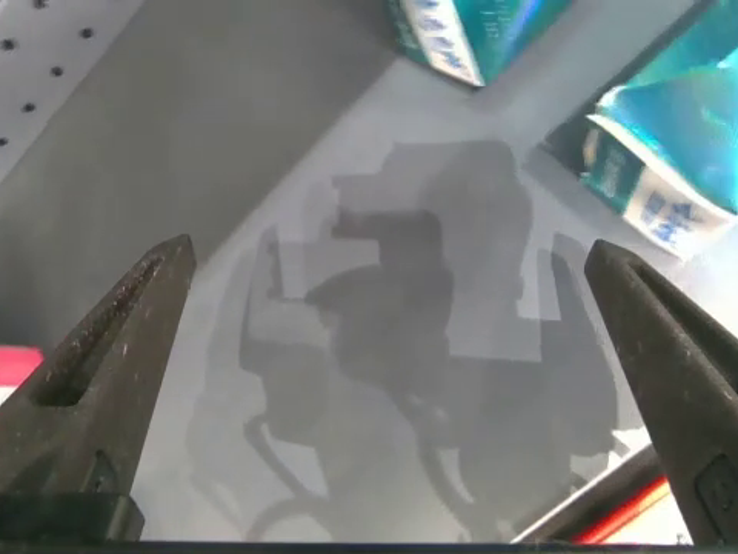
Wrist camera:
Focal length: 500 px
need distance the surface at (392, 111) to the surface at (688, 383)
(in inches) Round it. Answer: approx. 6 in
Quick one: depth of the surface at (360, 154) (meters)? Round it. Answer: approx. 0.19 m
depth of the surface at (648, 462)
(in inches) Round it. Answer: approx. 6 in
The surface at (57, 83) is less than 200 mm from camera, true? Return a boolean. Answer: false
